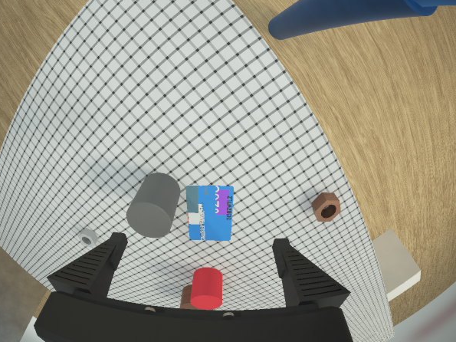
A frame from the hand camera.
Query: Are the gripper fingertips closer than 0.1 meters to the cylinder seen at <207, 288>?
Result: no
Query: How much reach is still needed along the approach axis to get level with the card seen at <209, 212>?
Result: 11.2 centimeters
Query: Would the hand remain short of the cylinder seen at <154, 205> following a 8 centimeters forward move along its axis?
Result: no
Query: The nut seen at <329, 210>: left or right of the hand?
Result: right
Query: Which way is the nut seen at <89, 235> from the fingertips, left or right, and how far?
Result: left by 17.2 centimeters
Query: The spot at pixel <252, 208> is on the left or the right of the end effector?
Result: right
